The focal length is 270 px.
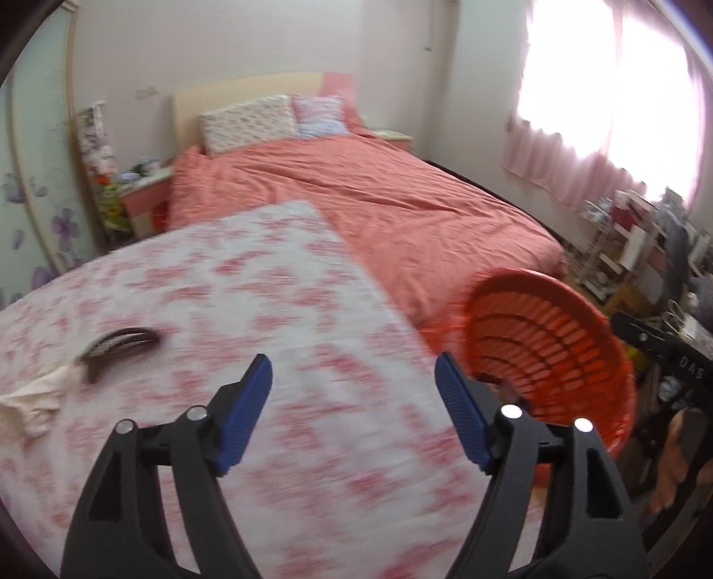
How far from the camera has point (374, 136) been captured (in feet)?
6.112

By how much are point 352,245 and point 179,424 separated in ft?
2.370

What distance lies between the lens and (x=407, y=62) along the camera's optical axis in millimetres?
1953

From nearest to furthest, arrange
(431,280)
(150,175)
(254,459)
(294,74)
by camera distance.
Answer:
(254,459) < (431,280) < (150,175) < (294,74)

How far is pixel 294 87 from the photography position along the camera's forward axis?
5.417 ft

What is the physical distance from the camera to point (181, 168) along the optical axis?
1.294 m

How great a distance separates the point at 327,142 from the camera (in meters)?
1.682

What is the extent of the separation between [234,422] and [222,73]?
2283mm

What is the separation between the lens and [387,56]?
6.047 feet

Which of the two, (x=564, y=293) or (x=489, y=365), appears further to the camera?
(x=489, y=365)

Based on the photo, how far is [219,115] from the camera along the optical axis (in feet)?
4.648

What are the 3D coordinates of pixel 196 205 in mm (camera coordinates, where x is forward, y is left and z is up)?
(968, 665, 357)

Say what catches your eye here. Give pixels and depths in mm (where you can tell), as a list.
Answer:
- pink curtains [579,147]
- table [312,321]: 234 mm
- floral tablecloth [268,312]: 237 mm
- crumpled tissue [31,401]

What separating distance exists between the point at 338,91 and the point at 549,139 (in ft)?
5.931

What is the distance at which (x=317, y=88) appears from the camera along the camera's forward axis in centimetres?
174.1

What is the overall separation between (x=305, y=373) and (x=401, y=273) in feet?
1.669

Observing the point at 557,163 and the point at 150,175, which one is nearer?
the point at 150,175

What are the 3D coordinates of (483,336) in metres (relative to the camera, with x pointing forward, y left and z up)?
(0.384, -0.197, -0.069)
